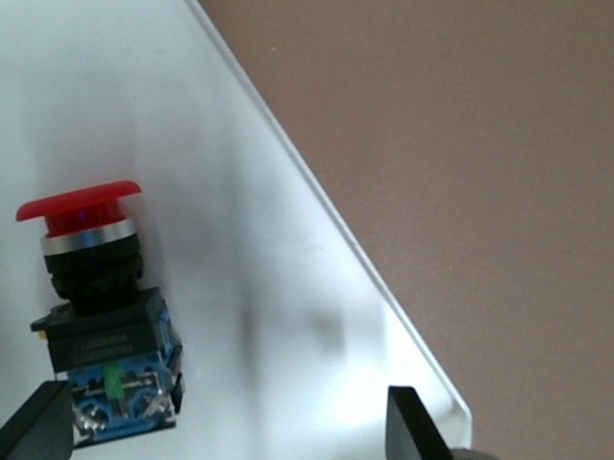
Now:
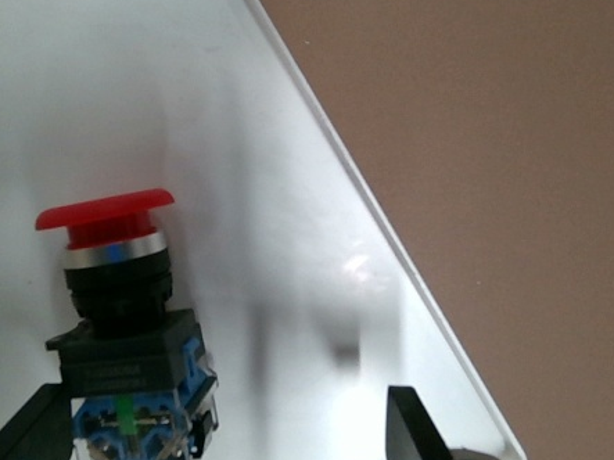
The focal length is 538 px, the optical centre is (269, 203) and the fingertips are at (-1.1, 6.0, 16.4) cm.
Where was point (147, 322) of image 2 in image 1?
[124, 297]
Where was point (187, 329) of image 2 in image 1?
[159, 303]
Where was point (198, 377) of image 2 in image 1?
[170, 345]
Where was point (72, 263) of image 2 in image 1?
[51, 250]
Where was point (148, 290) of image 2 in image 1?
[122, 270]
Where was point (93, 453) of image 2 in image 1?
[83, 419]
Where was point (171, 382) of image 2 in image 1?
[155, 345]
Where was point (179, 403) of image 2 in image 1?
[162, 363]
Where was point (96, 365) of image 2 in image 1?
[82, 338]
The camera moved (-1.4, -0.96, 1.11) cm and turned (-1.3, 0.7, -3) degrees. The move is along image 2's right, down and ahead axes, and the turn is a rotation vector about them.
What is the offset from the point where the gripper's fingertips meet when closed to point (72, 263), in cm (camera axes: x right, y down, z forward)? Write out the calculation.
Same point in image 1: (51, 250)
Lens distortion: small
Without the rotation = (51, 250) rotated by (1.3, -0.7, 3) degrees = (42, 226)
Disparity in y = 226 − 263 = -37 px
Pixels from centre = 226 − 203 = 23 px
Depth = (focal length × move down − pixels from centre × move ahead) ÷ disparity = (538 × (-0.96) − 23 × 1.11) ÷ (-37) = (-516.48 − 25.53) ÷ (-37) = -542.01 ÷ (-37) = 14.6 cm
Right of the camera = (x − centre x) × depth ÷ focal length = (72 − 269) × 14.6 ÷ 538 = -5.3 cm
Down from the camera = (y − centre y) × depth ÷ focal length = (263 − 203) × 14.6 ÷ 538 = 1.6 cm
Offset = (right, down, depth) − fingertips = (-5.3, 1.6, 14.6) − (-1.1, 6.0, 16.4) = (-4.2, -4.4, -1.8) cm
If I closed now, would that point be between the fingertips? no
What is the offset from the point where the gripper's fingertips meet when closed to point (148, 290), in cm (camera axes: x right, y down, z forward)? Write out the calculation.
Same point in image 1: (122, 270)
Lens distortion: small
Without the rotation = (122, 270) rotated by (1.3, -0.7, 3) degrees = (112, 250)
Disparity in y = 250 − 290 = -40 px
Pixels from centre = 250 − 203 = 47 px
Depth = (focal length × move down − pixels from centre × move ahead) ÷ disparity = (538 × (-0.96) − 47 × 1.11) ÷ (-40) = (-516.48 − 52.17) ÷ (-40) = -568.65 ÷ (-40) = 14.2 cm
Right of the camera = (x − centre x) × depth ÷ focal length = (148 − 269) × 14.2 ÷ 538 = -3.2 cm
Down from the camera = (y − centre y) × depth ÷ focal length = (290 − 203) × 14.2 ÷ 538 = 2.3 cm
Offset = (right, down, depth) − fingertips = (-3.2, 2.3, 14.2) − (-1.1, 6.0, 16.4) = (-2.1, -3.7, -2.2) cm
If I closed now, would that point be between the fingertips? no
